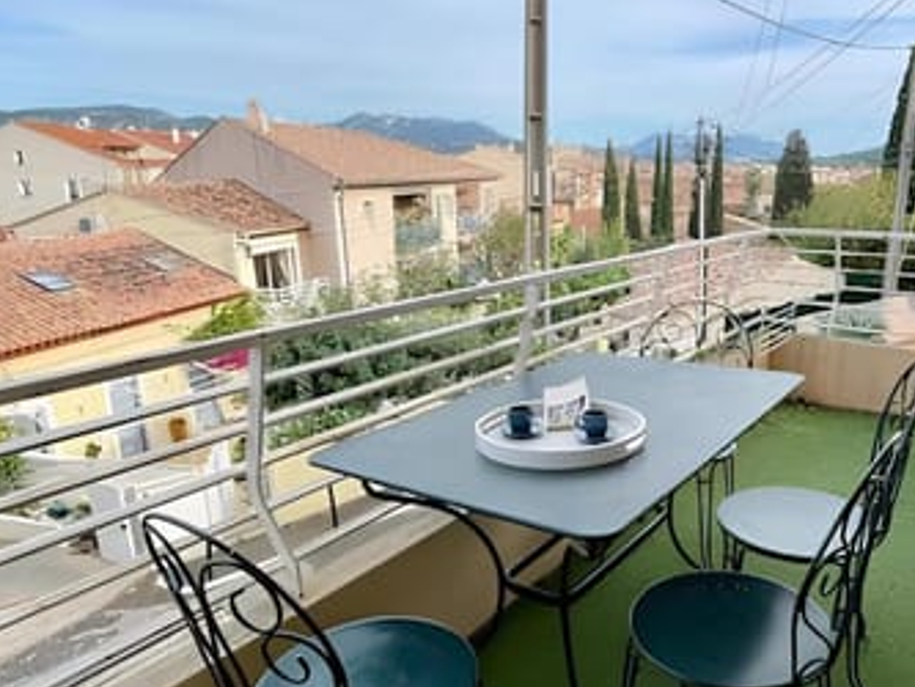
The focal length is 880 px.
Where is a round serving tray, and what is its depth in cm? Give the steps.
Position in the image: (561, 441)
Edge pixels: (476, 443), (644, 438)
Apparent size = sqrt((644 - 476)^2 + (443 - 438)^2) = 168 px
Actual size: about 33.5 cm
Depth = focal length * actual size / apparent size = 880 * 33.5 / 168 = 175.5 cm
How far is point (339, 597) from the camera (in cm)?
194.7
